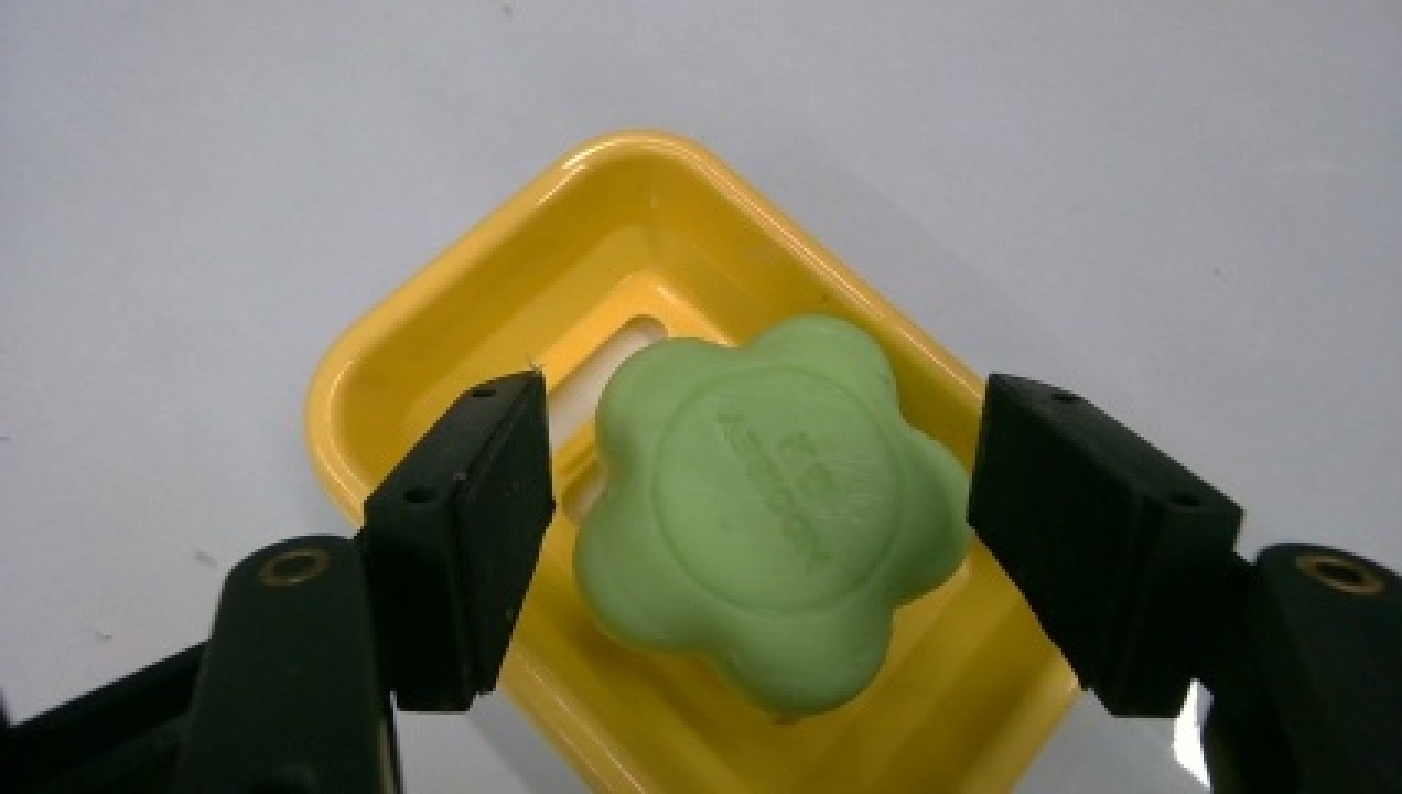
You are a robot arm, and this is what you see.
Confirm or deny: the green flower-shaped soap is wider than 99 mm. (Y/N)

N

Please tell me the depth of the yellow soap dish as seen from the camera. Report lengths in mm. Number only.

147

